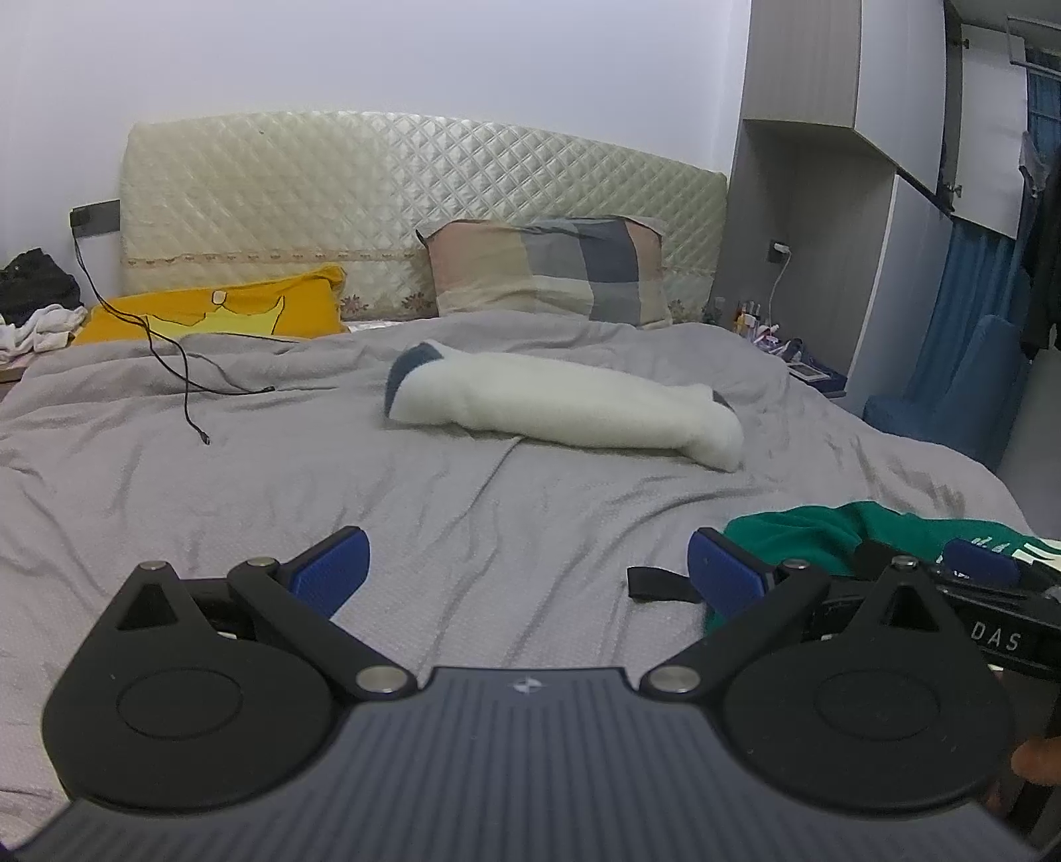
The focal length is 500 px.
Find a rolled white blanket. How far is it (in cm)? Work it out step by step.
Pixel: (564, 405)
Opposite edges: (387, 379), (742, 428)
Span in pixels = sqrt((742 - 387)^2 + (428 - 379)^2) = 358 px
Actual span: about 53.4 cm
Distance = focal length * actual span / span in pixels = 500 * 53.4 / 358 = 74.6 cm
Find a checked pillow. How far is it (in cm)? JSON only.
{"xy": [548, 269], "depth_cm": 122.4}
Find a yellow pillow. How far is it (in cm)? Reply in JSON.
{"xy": [219, 312], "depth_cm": 90.7}
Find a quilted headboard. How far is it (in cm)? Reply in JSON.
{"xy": [398, 199], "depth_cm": 116.7}
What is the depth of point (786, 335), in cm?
177.0
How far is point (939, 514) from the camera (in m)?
0.57
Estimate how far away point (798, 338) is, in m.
1.72
